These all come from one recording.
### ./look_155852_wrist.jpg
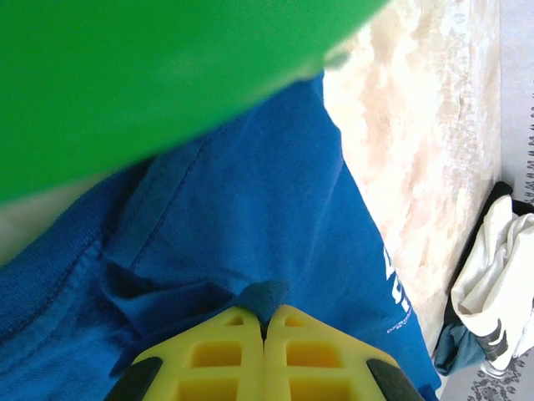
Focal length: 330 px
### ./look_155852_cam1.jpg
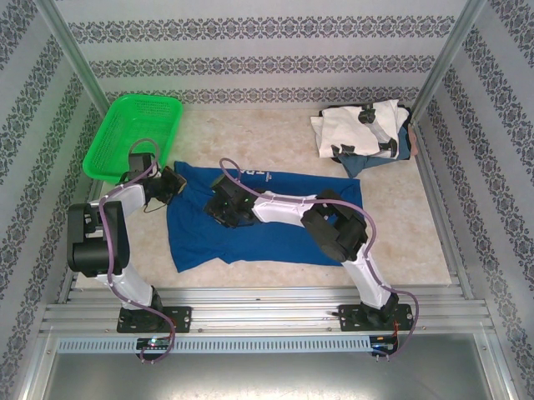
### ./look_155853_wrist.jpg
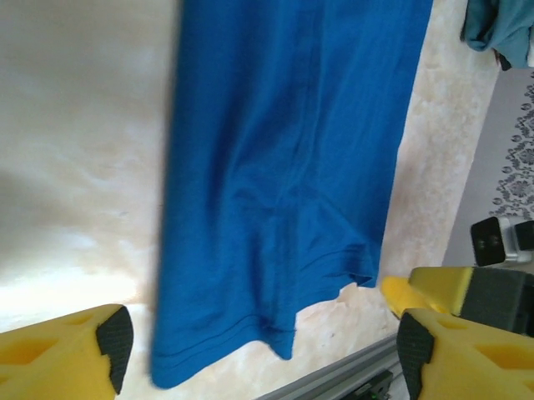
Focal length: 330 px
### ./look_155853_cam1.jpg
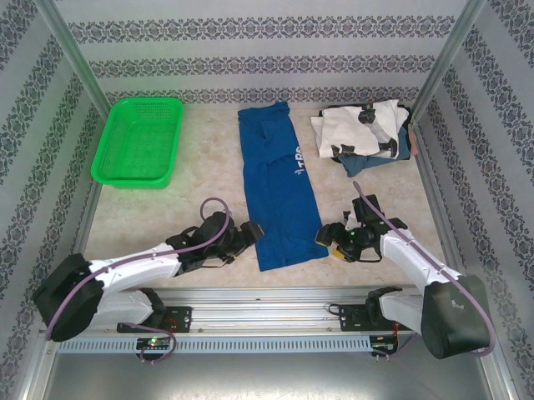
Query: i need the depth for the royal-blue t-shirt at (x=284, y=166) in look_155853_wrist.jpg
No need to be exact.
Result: 19 cm
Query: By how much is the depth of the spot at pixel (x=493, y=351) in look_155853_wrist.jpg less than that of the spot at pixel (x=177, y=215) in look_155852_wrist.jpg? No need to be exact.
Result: 3 cm
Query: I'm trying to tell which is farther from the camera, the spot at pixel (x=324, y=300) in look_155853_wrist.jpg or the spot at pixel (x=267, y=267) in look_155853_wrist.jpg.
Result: the spot at pixel (x=324, y=300) in look_155853_wrist.jpg
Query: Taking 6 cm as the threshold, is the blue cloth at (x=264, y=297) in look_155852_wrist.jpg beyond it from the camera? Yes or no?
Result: yes
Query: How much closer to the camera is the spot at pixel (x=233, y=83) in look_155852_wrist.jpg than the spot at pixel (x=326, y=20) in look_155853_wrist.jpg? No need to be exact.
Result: 7 cm
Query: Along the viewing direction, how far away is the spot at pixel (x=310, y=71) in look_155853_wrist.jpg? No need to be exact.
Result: 18 cm
